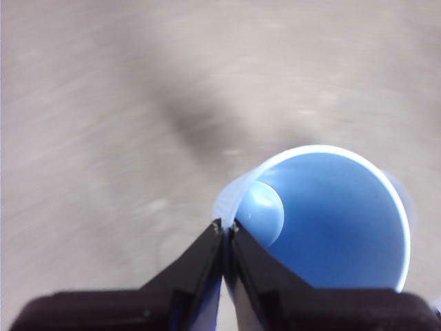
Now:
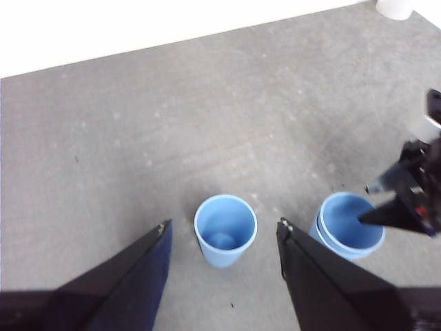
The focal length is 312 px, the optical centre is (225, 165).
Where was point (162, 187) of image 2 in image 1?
[113, 155]
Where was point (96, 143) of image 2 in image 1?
[17, 100]
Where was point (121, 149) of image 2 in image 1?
[51, 105]
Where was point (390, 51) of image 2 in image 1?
out of view
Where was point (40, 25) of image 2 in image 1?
out of view
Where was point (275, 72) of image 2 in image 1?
out of view
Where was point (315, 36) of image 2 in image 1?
out of view
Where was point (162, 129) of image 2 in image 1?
[101, 67]
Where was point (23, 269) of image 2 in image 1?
out of view
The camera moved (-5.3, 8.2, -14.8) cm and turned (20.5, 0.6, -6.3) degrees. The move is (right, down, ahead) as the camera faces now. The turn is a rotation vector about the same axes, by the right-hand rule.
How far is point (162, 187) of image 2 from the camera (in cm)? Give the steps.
Same point in image 1: (113, 155)
Lens distortion: small
Corrected for the turn = (113, 155) rotated by (-20.5, -0.6, 6.3) degrees = (99, 257)
Shift in y = 257 - 187 = 70 px
Pixels from centre = 257 - 165 = 92 px
Depth = (focal length × move down - pixels from centre × move ahead) / shift = (312 × 8.2 - 92 × (-14.8)) / 70 = (2558.4 - (-1361.6)) / 70 = 3920 / 70 = 56.0 cm
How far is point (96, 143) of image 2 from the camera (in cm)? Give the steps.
Same point in image 1: (17, 100)
Lens distortion: small
Corrected for the turn = (17, 100) rotated by (-20.5, -0.6, 6.3) degrees = (19, 190)
Shift in x = 19 - 96 = -77 px
Pixels from centre = 19 - 225 = -206 px
Depth = (focal length × move right - pixels from centre × move ahead) / shift = (312 × (-5.3) - (-206) × (-14.8)) / (-77) = (-1653.6 - 3048.8) / (-77) = -4702.4 / (-77) = 61.1 cm
